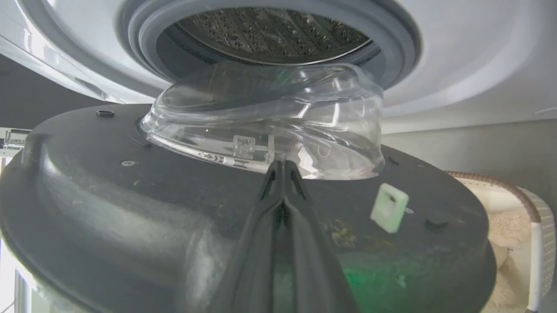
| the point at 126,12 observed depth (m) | 0.159 |
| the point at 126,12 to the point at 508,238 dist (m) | 0.601 |
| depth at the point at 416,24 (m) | 0.152 |
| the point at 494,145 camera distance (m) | 0.425 |
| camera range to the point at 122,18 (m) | 0.167 |
